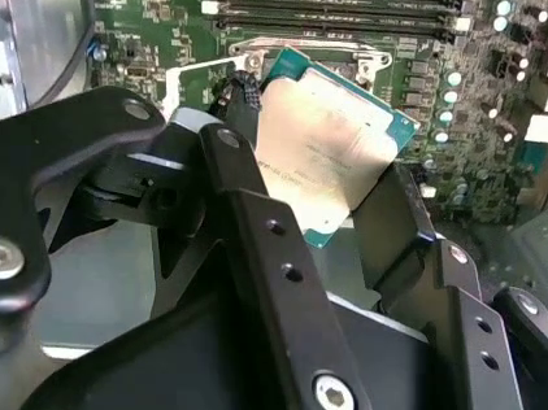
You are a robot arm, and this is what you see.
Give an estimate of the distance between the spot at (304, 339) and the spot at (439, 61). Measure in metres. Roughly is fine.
Approximately 0.29 m.
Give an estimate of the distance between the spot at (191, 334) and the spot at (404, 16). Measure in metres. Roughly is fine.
Approximately 0.29 m.
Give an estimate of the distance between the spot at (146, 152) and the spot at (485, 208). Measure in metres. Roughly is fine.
Approximately 0.33 m.
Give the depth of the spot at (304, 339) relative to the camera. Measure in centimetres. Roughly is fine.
Approximately 7 cm.
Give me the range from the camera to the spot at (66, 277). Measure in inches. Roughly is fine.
Approximately 12 in.
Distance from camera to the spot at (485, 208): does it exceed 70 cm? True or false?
False.
